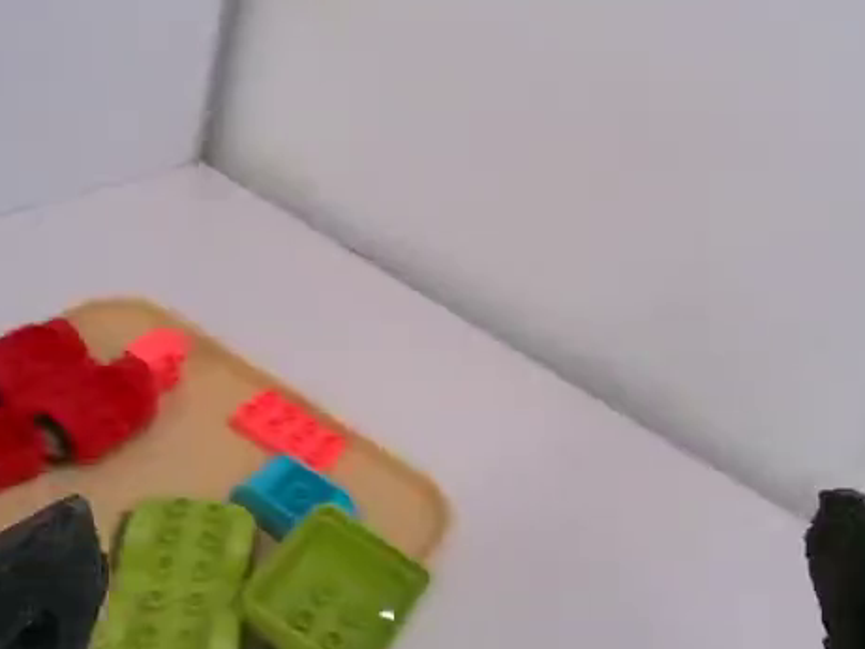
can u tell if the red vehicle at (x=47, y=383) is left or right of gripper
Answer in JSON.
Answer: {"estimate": "left"}
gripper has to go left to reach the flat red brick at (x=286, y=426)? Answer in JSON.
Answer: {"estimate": true}
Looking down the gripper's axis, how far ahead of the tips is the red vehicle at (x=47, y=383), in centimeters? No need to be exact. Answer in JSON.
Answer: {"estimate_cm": 24}
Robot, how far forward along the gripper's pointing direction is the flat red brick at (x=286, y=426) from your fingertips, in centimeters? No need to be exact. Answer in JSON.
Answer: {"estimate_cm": 28}
